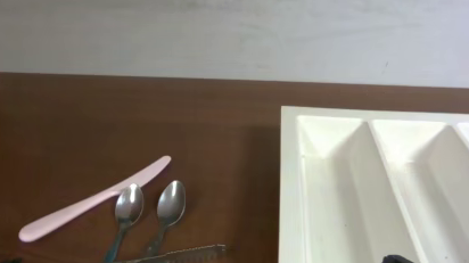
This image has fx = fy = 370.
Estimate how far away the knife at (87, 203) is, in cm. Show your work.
Physical size ~ 16.7 cm
Edges: (19, 238), (168, 163)
Size in the image = sqrt((168 - 19)**2 + (238 - 163)**2) = 167 px
Distance from the camera = focal length * physical size / size in the image = 370 * 16.7 / 167 = 37.0 cm
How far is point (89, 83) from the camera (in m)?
0.631
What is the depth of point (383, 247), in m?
0.302
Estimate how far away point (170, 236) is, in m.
0.333
